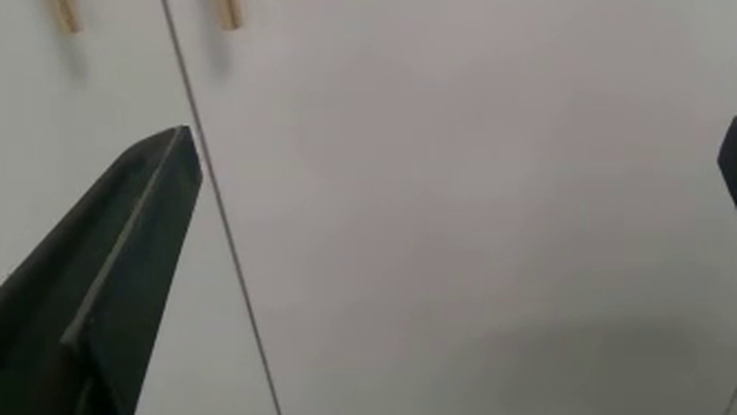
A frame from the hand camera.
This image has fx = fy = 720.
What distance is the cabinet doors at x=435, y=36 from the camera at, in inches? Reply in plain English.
Relative to the camera, the cabinet doors at x=435, y=36 sits at a depth of 14.4 inches.
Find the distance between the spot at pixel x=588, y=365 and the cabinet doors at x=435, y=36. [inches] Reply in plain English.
The 3D distance between the spot at pixel x=588, y=365 and the cabinet doors at x=435, y=36 comes to 13.5 inches.
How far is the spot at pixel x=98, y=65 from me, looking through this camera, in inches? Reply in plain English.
The z-distance from the camera to the spot at pixel x=98, y=65 is 15.2 inches.
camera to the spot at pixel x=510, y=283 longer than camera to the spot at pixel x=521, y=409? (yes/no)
No.
